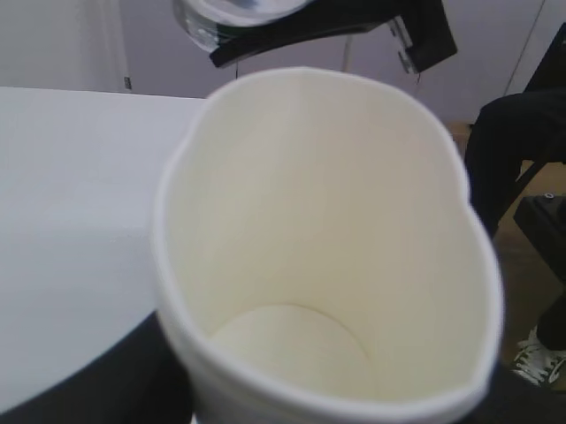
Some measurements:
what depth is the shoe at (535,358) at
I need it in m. 1.080 metres.
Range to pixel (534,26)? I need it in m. 1.568 metres.
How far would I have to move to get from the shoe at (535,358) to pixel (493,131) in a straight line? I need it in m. 0.582 metres.
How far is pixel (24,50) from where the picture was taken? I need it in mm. 930 millimetres.
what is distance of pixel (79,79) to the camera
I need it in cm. 117.0 centimetres.
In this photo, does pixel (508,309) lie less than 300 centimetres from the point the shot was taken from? Yes.
